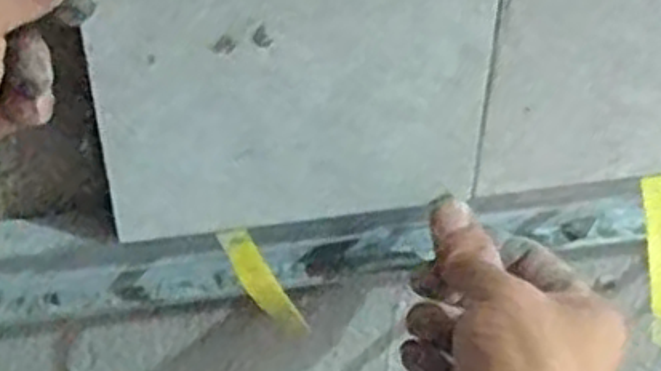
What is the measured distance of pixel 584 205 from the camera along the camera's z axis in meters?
0.476

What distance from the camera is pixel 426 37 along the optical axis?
360 millimetres

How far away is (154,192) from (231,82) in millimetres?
60

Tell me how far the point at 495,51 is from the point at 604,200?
13.8 cm

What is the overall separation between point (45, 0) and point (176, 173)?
0.340 feet

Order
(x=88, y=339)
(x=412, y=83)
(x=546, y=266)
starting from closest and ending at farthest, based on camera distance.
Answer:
(x=412, y=83) → (x=546, y=266) → (x=88, y=339)

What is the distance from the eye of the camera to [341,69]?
1.193ft

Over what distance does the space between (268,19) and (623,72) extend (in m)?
0.147

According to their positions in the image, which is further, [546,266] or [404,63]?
[546,266]

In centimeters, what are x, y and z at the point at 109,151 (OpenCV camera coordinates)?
(-8.3, -1.3, 36.8)

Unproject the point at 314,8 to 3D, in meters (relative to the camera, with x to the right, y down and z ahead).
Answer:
(-0.006, -0.062, 0.343)

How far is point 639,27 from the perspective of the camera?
37.7 centimetres

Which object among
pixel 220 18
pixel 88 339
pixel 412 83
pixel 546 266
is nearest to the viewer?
pixel 220 18

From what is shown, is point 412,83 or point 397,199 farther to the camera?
point 397,199

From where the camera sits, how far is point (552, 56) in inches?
14.93

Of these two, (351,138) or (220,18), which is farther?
(351,138)

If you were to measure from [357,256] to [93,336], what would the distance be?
13.4cm

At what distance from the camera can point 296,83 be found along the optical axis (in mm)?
364

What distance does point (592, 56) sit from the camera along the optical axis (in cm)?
38.3

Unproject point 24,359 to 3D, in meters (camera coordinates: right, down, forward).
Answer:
(-0.147, 0.083, 0.474)

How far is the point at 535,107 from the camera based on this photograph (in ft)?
1.297

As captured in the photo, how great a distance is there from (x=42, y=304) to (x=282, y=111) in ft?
0.502

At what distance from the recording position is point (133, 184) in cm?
38.1
